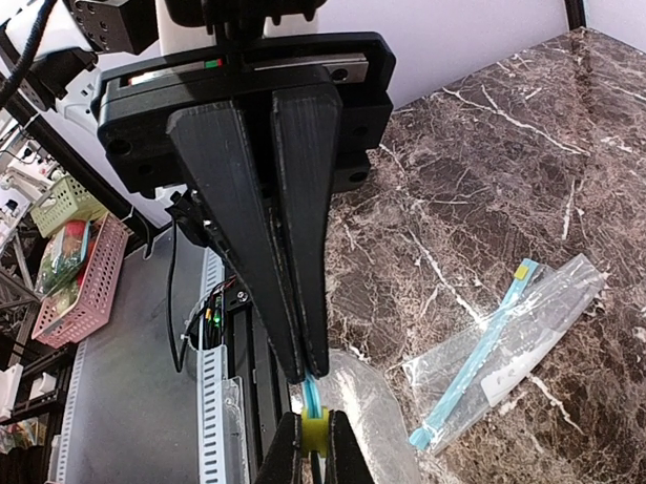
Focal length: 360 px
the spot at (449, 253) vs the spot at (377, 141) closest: The spot at (377, 141).
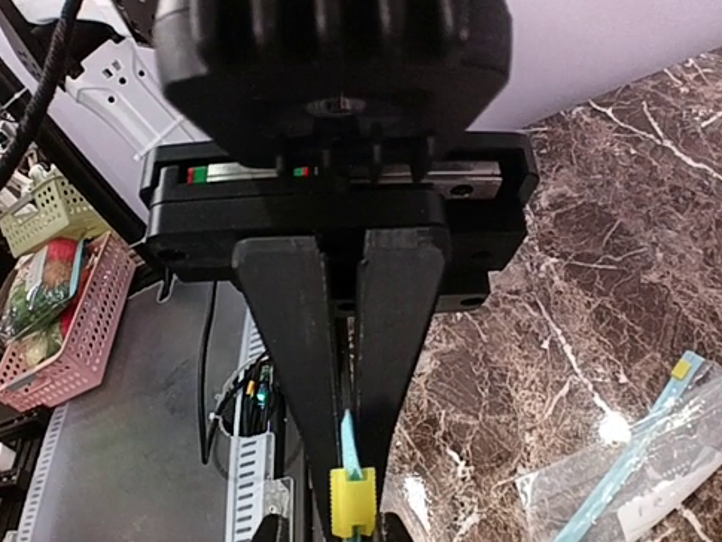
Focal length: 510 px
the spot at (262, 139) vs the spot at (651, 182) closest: The spot at (262, 139).
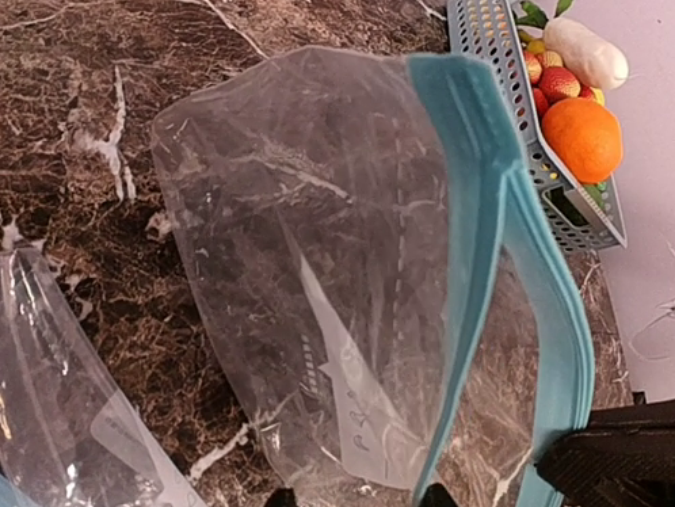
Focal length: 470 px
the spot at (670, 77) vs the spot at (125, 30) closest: The spot at (125, 30).
